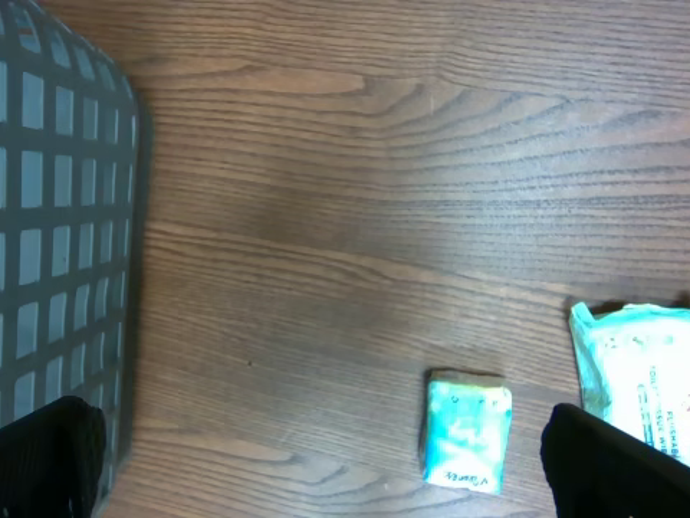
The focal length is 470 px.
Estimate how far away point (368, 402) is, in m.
0.346
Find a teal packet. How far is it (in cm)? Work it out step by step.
Position in the image: (467, 419)
Edges: (458, 487), (473, 374)
Apparent span = √((473 - 458)² + (487 - 374)²) = 114 px
Actual span ≈ 7.6 cm
Depth = focal length · actual span / apparent span = 470 · 7.6 / 114 = 31.3 cm
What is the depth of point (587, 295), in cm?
31.0
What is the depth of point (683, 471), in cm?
6.6
